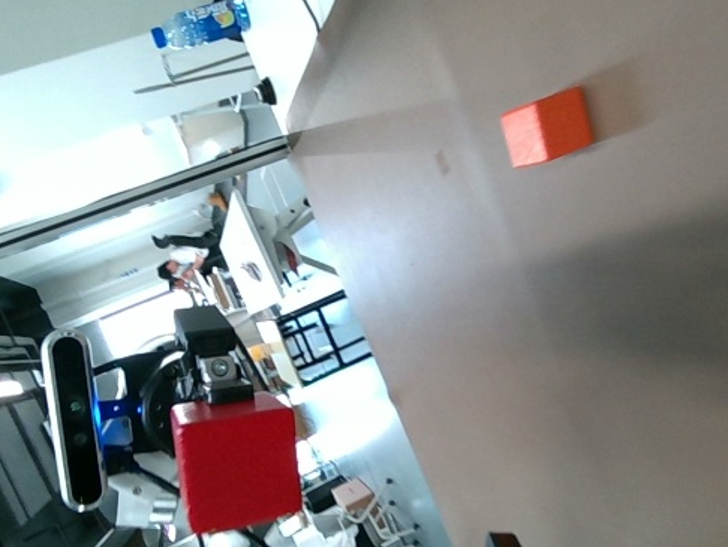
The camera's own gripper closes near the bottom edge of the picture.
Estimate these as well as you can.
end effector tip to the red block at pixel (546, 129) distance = 16.6 inches
